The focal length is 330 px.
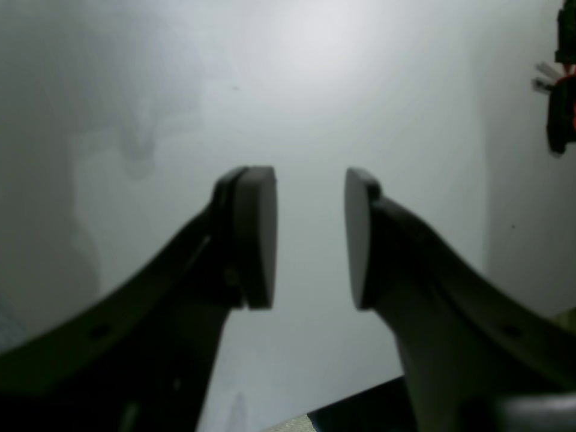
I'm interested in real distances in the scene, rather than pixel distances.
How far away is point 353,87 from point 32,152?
0.25 meters

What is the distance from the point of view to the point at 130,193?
0.23 meters

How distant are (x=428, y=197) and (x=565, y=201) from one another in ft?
0.85

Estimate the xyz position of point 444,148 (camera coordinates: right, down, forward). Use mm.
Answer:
(171, -74, 348)

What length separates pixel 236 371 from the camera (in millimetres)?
244

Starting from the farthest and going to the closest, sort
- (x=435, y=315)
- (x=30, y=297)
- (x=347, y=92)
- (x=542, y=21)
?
(x=542, y=21) > (x=347, y=92) > (x=30, y=297) > (x=435, y=315)

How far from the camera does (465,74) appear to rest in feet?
1.22

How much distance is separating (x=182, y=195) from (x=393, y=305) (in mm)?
191

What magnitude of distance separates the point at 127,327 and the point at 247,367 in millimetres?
211

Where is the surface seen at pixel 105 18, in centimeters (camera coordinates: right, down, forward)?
(-12.4, -13.5, 23.2)

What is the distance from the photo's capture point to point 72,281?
211 mm

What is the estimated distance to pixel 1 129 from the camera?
0.20 m

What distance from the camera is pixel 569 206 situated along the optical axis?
0.43 metres

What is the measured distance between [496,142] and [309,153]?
0.26 m

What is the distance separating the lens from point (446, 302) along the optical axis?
59 mm

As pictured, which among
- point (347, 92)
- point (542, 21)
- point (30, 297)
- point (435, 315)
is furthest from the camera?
point (542, 21)

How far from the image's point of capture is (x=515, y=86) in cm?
40.7

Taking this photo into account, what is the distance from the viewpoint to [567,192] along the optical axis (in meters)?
0.43

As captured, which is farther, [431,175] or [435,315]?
[431,175]

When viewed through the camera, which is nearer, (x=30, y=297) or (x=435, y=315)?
(x=435, y=315)

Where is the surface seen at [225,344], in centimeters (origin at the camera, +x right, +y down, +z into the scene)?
(-4.5, 9.3, 24.3)

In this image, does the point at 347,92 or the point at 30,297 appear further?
the point at 347,92

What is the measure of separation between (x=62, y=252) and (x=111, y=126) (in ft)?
0.28
